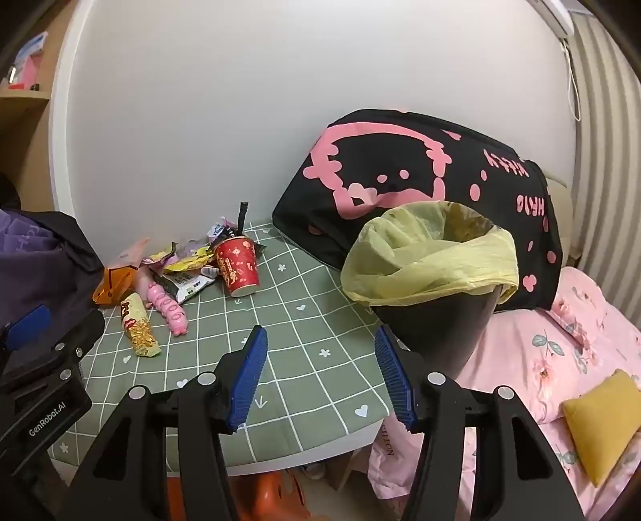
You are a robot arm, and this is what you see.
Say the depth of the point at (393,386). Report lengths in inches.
Looks like 3.3 inches.
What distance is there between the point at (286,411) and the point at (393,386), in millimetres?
It's about 186 millimetres.
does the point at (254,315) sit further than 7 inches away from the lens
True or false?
True
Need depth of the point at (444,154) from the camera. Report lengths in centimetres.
Looks like 45.1 centimetres.
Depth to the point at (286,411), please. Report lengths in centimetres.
Close to 22.4 centimetres.
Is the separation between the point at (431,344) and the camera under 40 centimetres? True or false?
True
